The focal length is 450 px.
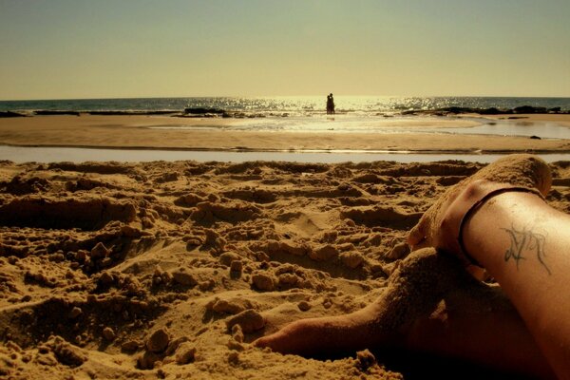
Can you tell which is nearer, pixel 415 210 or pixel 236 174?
pixel 415 210

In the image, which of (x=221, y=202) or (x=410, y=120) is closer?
(x=221, y=202)

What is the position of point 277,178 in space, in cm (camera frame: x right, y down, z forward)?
(-8, -13, 478)

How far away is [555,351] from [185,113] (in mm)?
26120

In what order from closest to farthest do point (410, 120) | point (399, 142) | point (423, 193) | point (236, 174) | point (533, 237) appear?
point (533, 237)
point (423, 193)
point (236, 174)
point (399, 142)
point (410, 120)

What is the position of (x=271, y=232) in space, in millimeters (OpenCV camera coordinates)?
(-90, 276, 2959)

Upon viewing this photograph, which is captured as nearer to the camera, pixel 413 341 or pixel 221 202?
pixel 413 341

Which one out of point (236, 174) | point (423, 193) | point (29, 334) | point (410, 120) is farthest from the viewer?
point (410, 120)

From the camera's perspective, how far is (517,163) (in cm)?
185

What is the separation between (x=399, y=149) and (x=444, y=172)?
2.58 m

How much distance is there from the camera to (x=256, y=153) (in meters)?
7.55

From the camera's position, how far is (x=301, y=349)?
5.37ft

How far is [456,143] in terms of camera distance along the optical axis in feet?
27.5

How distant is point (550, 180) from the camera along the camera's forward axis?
2006 mm

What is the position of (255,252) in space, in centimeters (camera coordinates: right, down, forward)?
(-17, 36, 265)

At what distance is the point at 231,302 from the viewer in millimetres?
2000

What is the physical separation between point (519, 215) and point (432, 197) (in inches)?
104

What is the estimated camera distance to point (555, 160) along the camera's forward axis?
636 centimetres

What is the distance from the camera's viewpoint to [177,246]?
264cm

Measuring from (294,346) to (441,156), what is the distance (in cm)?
602

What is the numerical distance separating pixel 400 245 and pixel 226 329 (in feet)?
4.34

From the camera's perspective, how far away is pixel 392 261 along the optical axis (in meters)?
2.68

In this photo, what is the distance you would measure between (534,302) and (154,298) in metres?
1.55
